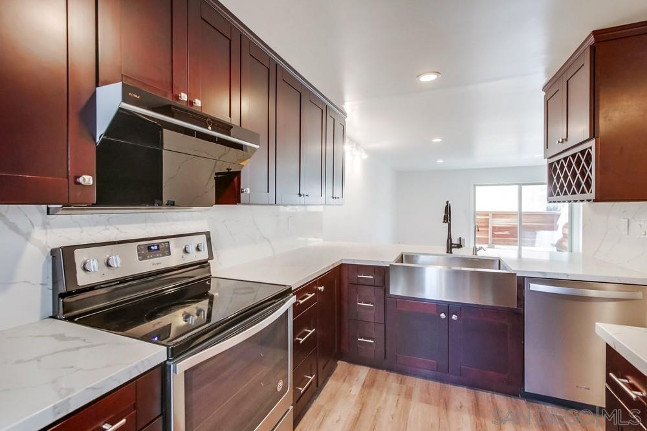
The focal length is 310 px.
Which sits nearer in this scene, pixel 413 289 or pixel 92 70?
pixel 92 70

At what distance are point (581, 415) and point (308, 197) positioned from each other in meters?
2.31

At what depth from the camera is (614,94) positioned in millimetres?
1716

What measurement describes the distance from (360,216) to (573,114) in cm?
334

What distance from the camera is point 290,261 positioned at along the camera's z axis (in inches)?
90.3

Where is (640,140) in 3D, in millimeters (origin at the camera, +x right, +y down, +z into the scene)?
(1747, -412, 1685)

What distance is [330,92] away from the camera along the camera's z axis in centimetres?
264

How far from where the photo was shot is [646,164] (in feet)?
5.51

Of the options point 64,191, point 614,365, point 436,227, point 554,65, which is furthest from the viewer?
point 436,227

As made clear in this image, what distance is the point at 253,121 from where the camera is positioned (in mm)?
1772

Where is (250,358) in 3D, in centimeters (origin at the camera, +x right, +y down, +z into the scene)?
(-30, 58, 124)

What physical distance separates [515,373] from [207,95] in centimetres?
256

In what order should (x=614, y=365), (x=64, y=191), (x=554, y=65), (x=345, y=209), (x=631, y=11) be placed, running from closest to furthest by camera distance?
(x=64, y=191), (x=614, y=365), (x=631, y=11), (x=554, y=65), (x=345, y=209)

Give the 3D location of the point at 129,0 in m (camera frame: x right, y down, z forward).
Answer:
(-0.69, -0.76, 1.08)

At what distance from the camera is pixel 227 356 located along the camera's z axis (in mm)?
1113

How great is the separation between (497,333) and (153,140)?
236 cm

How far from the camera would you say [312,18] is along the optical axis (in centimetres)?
159

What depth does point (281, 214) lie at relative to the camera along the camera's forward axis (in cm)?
266

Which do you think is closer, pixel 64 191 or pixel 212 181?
pixel 64 191

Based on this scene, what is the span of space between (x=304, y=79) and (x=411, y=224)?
659 centimetres

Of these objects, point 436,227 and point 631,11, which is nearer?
point 631,11

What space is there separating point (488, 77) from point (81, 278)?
2748mm

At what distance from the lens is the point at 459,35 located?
173 centimetres
